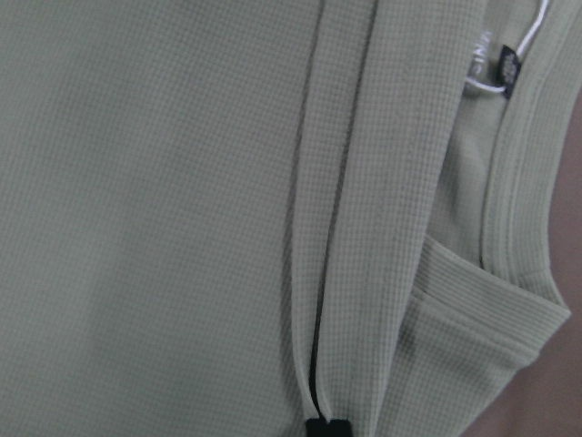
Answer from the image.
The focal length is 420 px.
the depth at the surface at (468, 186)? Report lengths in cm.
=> Looks like 16.3 centimetres.
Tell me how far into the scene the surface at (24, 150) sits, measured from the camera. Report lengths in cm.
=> Roughly 15.5 centimetres.
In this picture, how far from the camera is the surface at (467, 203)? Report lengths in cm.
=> It's 16.4 centimetres away.
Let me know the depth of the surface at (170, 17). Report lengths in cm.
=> That's 15.8 centimetres.
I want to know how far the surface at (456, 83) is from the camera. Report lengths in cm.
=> It's 15.1 centimetres away.
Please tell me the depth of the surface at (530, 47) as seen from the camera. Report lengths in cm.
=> Around 16.4 centimetres.
